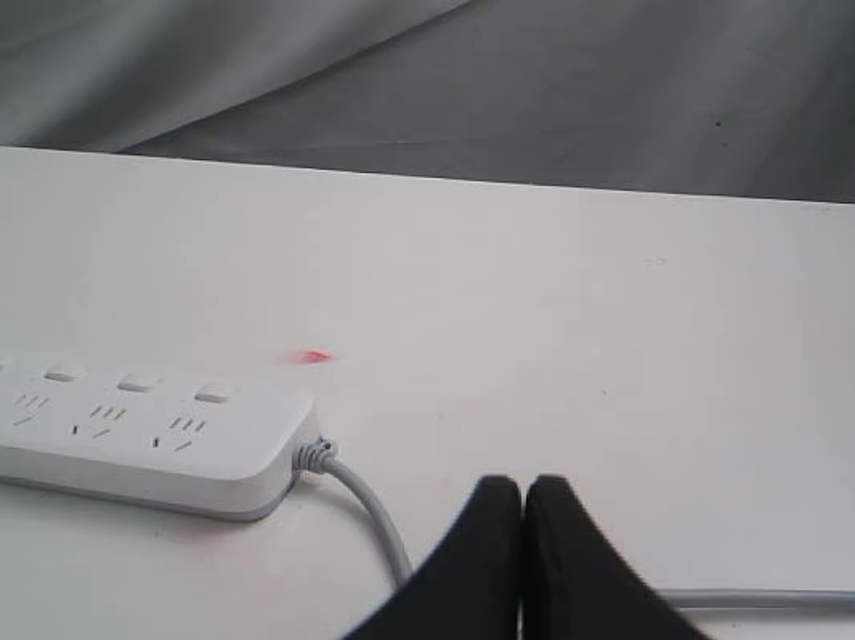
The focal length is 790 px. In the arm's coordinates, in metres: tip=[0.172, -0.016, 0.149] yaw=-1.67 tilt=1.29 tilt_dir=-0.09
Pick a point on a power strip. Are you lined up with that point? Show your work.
Power strip: at (169, 440)
Going straight down, the gripper lands: below the image
Gap right in the image ~ -0.153 m
Gap up in the image ~ 0.185 m
Image right, in the arm's axes = (cos(yaw), sin(yaw)) = (cos(-1.67), sin(-1.67)) = (-0.099, -0.995)
Image up, in the arm's axes = (-sin(yaw), cos(yaw)) = (0.995, -0.099)
Move = gap right * image right + gap up * image up = -0.153 * (-0.099, -0.995) + 0.185 * (0.995, -0.099) = (0.199, 0.134) m
New position = tip + move = (0.172, -0.016) + (0.199, 0.134) = (0.371, 0.118) m
Distance to move = sqrt(0.199**2 + 0.134**2) = 0.240 m
Lined up (within 0.02 m)? 0.240 >= 0.02, so no
